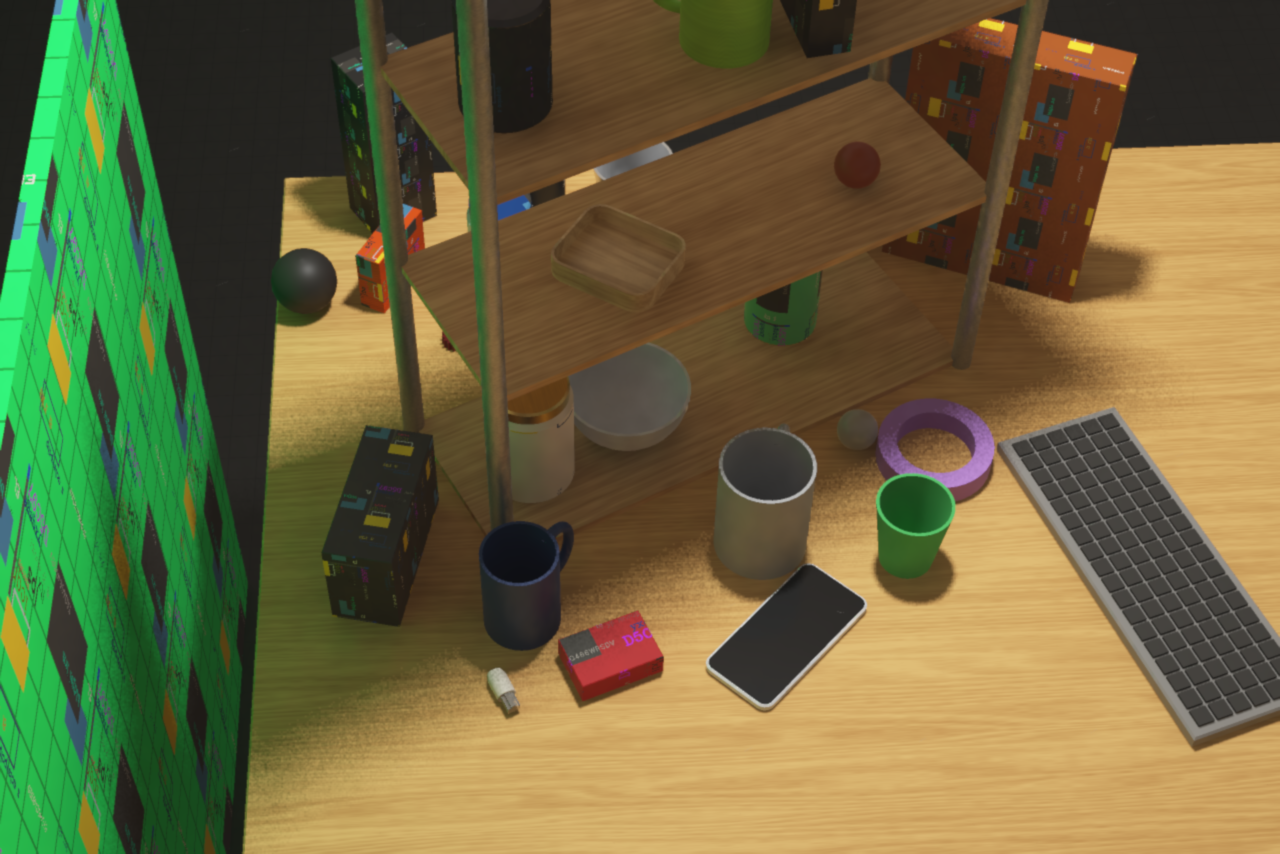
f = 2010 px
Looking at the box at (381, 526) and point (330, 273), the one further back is point (330, 273).
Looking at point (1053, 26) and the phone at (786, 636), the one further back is point (1053, 26).
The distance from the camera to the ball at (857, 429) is 1.93 m.
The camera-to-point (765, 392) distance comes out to 1.99 m.
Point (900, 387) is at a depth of 2.01 m.
